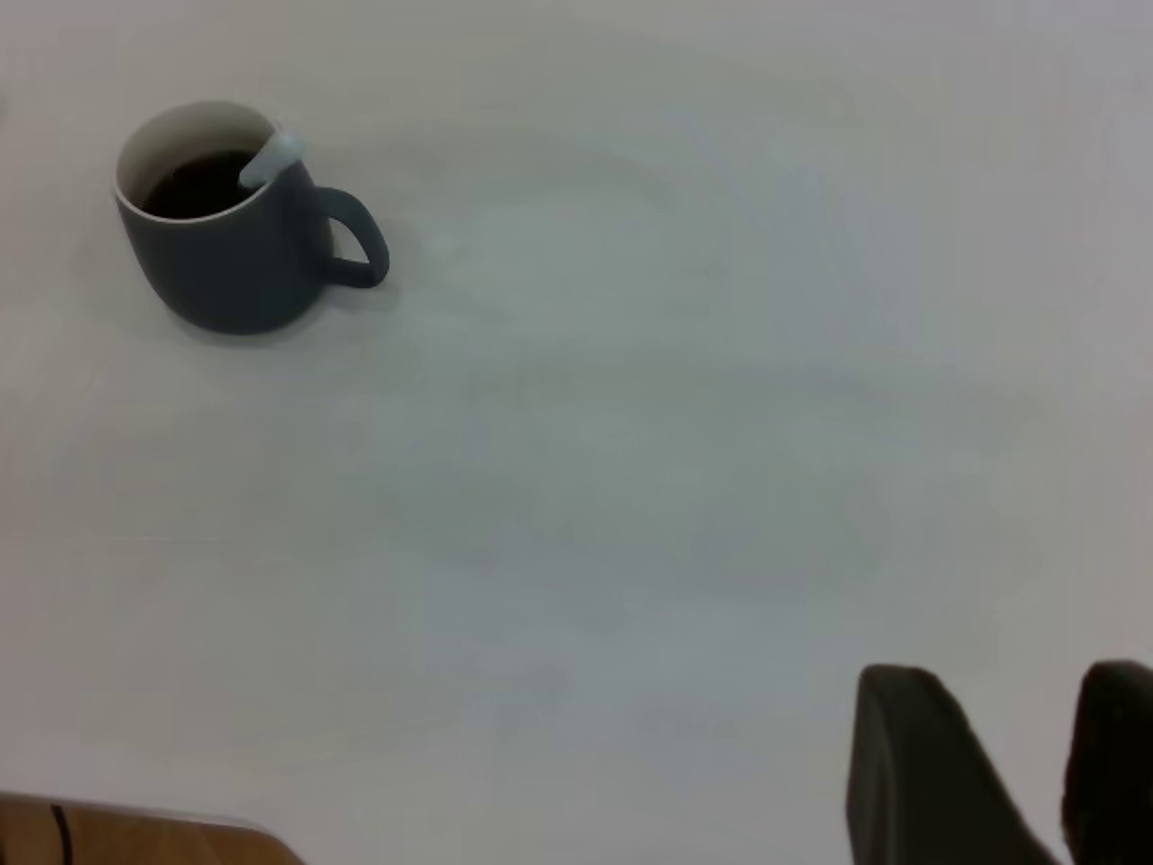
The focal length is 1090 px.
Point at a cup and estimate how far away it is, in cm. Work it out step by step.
Location: (226, 271)
Edges: (196, 103), (292, 321)
Size in the image = √((292 - 196)² + (321 - 103)²) = 238 px
True size ≈ 11.6 cm
Distance = focal length × true size / size in the image = 1090 × 11.6 / 238 = 53.1 cm
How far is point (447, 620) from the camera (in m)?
0.507
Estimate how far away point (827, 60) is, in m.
0.686
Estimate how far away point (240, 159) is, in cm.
55.0
